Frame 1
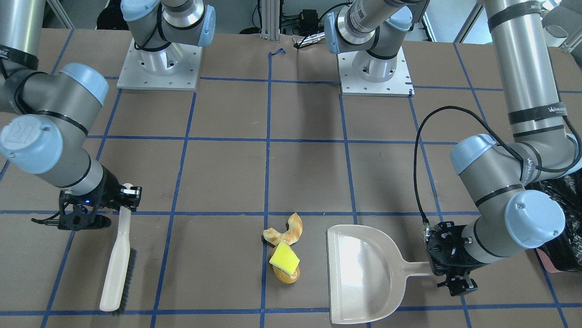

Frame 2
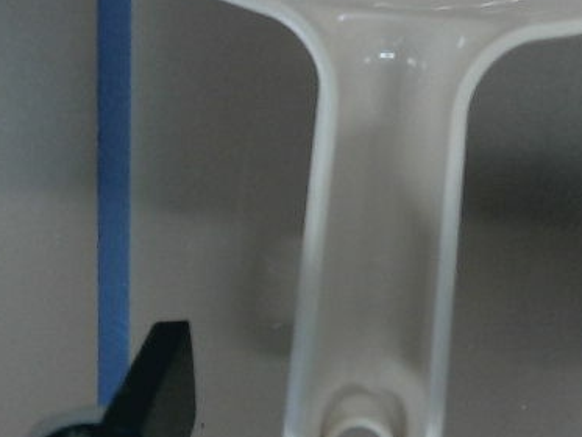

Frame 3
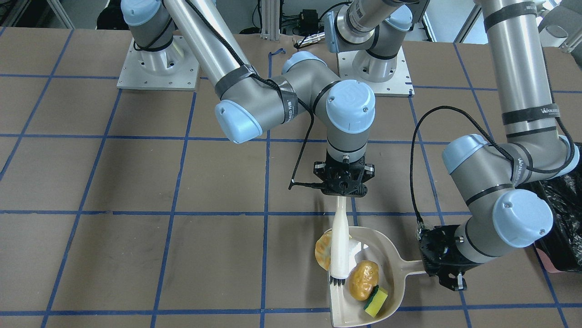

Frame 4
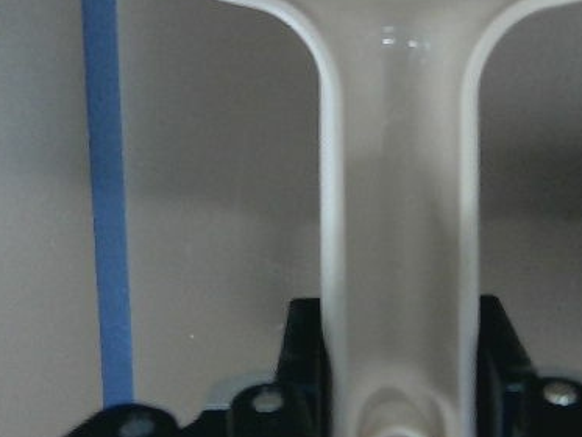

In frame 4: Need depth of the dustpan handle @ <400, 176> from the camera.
141mm
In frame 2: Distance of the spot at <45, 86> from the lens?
217mm
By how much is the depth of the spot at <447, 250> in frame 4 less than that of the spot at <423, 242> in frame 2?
25mm
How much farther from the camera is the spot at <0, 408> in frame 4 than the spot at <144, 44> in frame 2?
34mm
